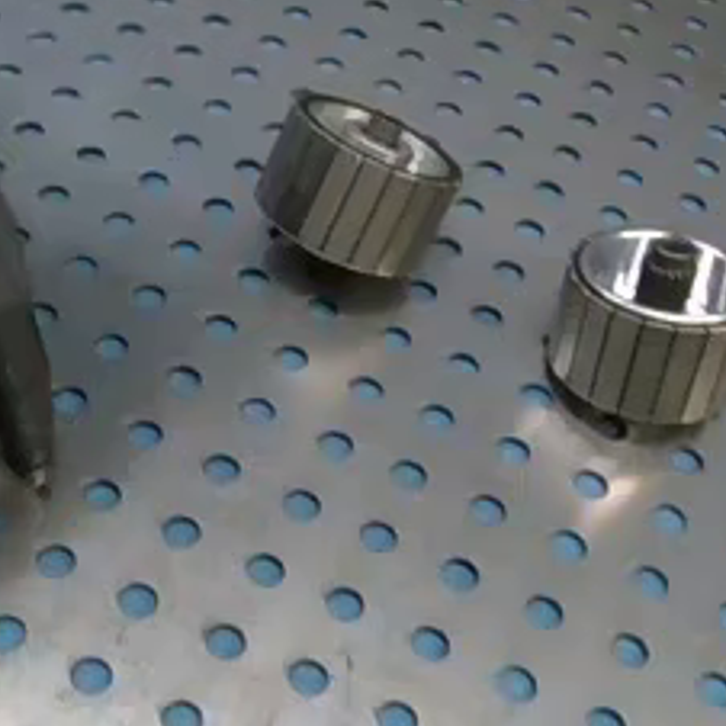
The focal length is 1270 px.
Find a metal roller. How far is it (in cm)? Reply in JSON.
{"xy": [361, 184], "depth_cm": 23.7}
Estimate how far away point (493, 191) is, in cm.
27.7
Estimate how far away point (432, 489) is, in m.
0.224
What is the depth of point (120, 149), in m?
0.270
